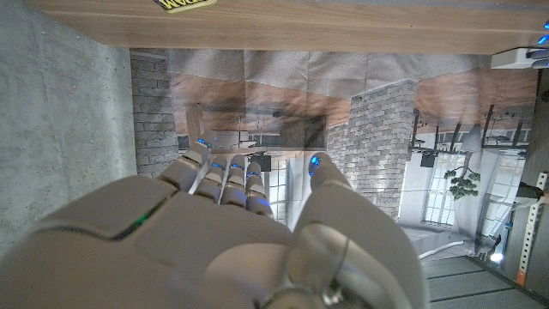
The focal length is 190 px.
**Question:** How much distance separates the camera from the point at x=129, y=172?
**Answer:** The point at x=129, y=172 sits about 23.9 in away.

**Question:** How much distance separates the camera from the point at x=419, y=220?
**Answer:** The point at x=419, y=220 sits about 33.4 in away.

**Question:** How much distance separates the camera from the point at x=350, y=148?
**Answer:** The point at x=350, y=148 sits about 28.5 in away.

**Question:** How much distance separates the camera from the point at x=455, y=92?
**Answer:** The point at x=455, y=92 sits about 29.8 in away.

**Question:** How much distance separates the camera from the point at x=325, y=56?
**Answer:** The point at x=325, y=56 sits about 25.4 in away.

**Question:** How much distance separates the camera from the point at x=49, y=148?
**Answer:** The point at x=49, y=148 sits about 15.0 in away.

